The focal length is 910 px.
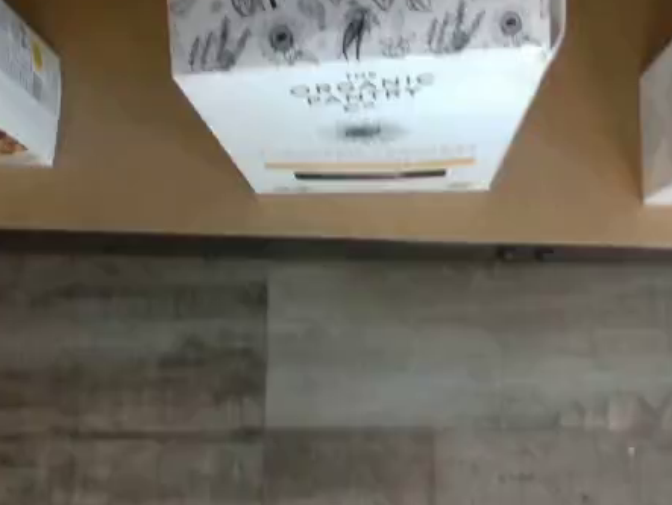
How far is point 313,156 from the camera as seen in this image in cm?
39.0

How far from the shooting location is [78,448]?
1.736ft

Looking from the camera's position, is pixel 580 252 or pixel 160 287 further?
pixel 160 287

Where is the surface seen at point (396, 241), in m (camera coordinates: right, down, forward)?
(0.035, -0.006, 0.523)

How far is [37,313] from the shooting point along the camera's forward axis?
1.783ft

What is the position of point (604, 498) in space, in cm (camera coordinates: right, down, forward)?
(15.0, 13.7, 50.5)

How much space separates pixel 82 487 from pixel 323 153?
0.870 feet

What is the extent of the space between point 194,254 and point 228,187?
8.2cm

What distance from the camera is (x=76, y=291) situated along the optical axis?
544 millimetres

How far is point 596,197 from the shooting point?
18.14 inches

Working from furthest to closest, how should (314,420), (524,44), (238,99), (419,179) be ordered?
(314,420) → (419,179) → (238,99) → (524,44)

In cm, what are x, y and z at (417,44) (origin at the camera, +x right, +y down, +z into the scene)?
(2.5, -6.4, 28.5)

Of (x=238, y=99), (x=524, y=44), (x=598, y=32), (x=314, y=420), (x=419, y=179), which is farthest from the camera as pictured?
(x=314, y=420)

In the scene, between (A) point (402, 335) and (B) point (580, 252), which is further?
(A) point (402, 335)

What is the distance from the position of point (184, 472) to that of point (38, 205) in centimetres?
17.0

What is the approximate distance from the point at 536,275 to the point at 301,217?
15.0 cm

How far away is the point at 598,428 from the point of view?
0.512 meters

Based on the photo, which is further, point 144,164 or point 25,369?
point 25,369

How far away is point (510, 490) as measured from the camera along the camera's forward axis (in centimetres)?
50.9

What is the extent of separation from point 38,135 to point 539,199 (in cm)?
25.0

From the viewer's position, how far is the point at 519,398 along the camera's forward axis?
517 millimetres

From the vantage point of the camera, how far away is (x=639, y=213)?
0.458 m

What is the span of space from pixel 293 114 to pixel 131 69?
0.602 feet
